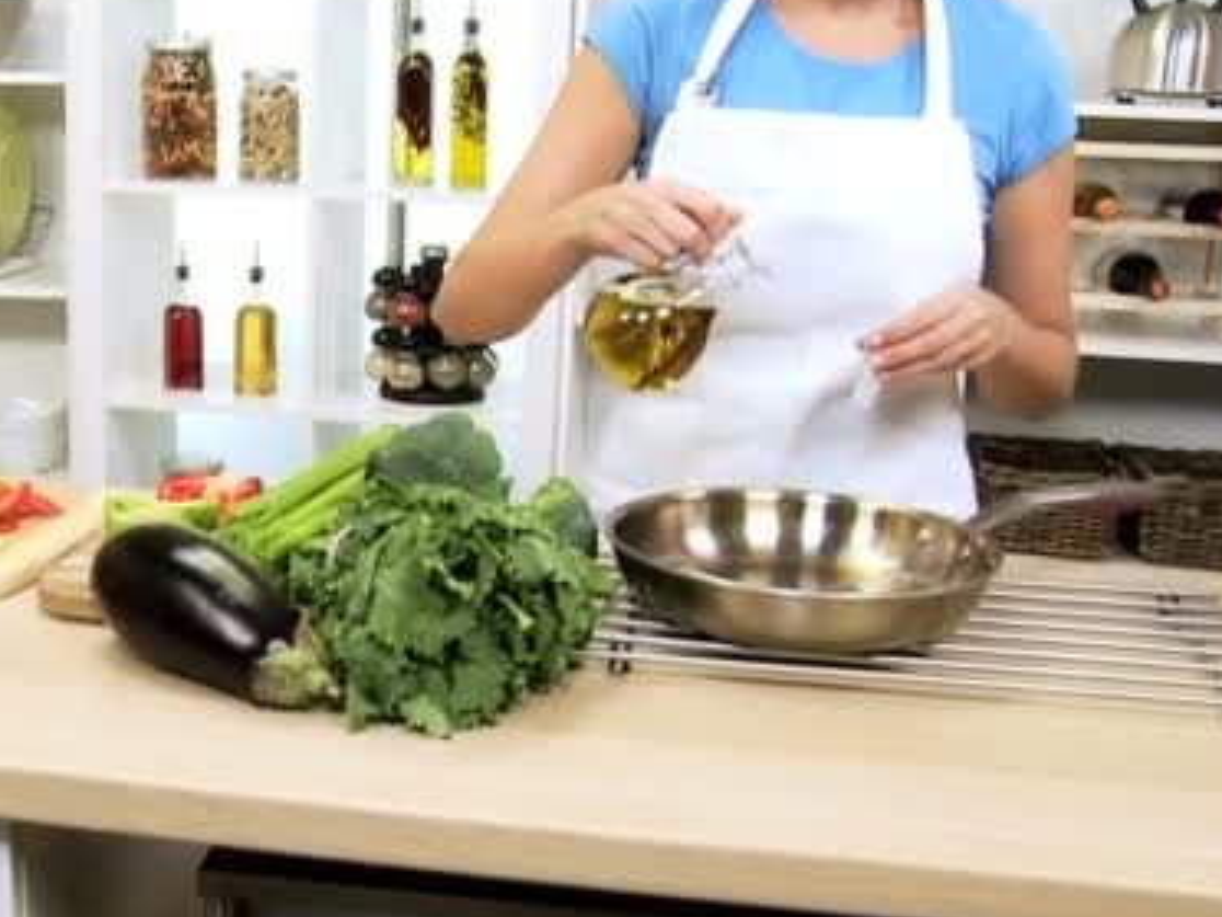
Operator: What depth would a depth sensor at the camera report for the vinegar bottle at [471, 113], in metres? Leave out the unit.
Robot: 3.65
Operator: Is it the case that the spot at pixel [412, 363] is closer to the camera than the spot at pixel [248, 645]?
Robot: No
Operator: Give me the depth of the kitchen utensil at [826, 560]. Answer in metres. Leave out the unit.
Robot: 2.03
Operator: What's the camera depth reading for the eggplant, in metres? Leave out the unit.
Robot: 1.82
